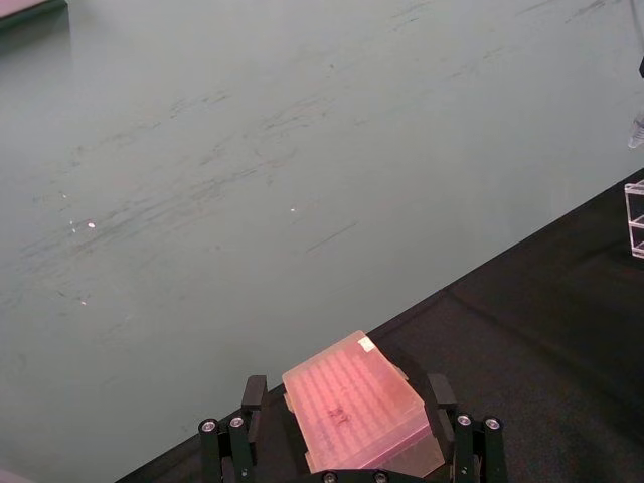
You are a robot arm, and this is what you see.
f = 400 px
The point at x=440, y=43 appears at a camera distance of 29.7 inches.
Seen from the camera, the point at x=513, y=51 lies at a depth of 31.9 inches.
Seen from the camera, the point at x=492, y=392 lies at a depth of 11.1 inches.
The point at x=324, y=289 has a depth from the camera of 31.0 inches.
